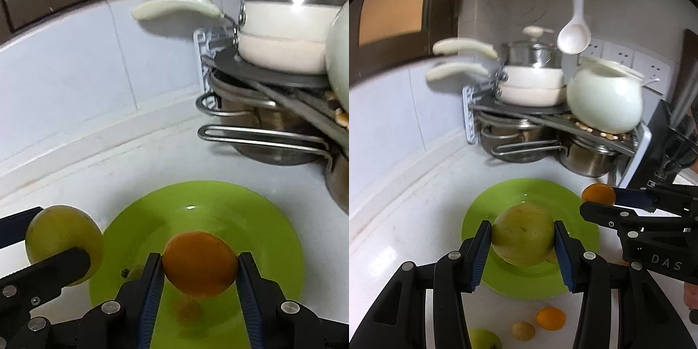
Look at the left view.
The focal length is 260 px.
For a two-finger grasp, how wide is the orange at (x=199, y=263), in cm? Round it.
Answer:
It's about 3 centimetres across.
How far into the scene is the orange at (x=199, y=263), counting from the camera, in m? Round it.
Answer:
Close to 0.11 metres.
